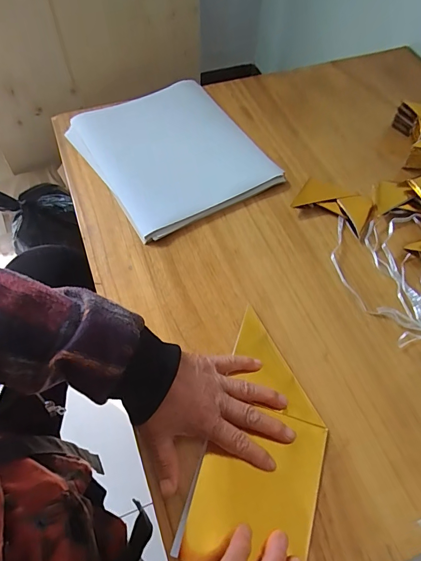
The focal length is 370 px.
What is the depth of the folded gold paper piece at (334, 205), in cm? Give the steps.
Edge pixels: (301, 188), (369, 219)
Real span ≈ 10.0 cm
Apparent span = √((369 − 301)² + (219 − 188)²) = 75 px
Depth = focal length × real span / apparent span = 370 × 10.0 / 75 = 49.3 cm
